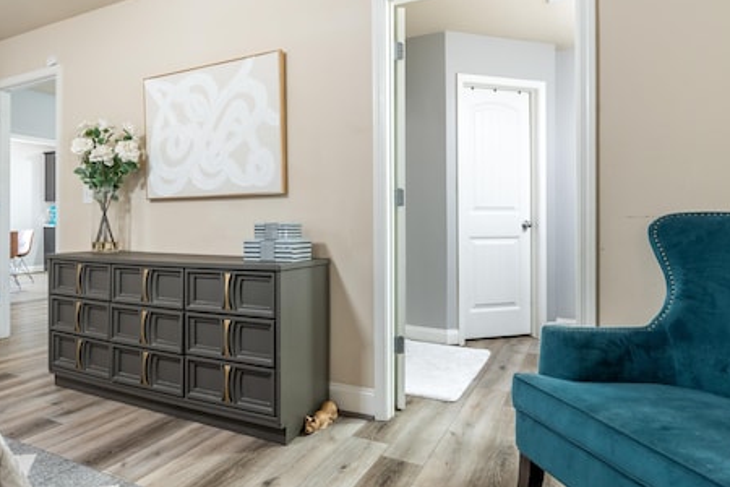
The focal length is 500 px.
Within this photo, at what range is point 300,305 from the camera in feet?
7.63

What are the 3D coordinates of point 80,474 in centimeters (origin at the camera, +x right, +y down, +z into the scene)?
(-106, 86, 180)

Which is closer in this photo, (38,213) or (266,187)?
(266,187)

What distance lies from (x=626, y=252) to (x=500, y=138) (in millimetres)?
2415

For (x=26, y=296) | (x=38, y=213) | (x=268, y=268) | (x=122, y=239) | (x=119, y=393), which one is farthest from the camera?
(x=38, y=213)

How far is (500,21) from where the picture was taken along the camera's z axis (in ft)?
12.5

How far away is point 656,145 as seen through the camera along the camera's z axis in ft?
6.50

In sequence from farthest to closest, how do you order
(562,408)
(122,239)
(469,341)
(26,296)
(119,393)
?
1. (26,296)
2. (469,341)
3. (122,239)
4. (119,393)
5. (562,408)

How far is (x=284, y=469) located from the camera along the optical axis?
1.97 m

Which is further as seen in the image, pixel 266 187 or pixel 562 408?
pixel 266 187

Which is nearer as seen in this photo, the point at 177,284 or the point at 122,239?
the point at 177,284

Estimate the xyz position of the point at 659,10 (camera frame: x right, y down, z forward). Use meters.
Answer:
(1.08, -0.87, 1.95)

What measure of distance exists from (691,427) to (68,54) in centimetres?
395

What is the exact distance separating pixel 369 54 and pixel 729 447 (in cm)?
197

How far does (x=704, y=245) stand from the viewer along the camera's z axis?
175cm

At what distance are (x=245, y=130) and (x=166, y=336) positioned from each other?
3.84 ft

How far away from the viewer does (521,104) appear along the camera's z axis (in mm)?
4331

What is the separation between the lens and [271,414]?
2.18 m

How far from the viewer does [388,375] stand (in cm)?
249

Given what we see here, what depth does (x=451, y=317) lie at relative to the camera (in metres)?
4.07

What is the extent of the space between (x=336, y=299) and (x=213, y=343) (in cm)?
65

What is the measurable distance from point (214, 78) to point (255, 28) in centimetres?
37

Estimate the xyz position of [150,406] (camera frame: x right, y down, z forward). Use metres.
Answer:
(-1.11, 0.83, 2.50)
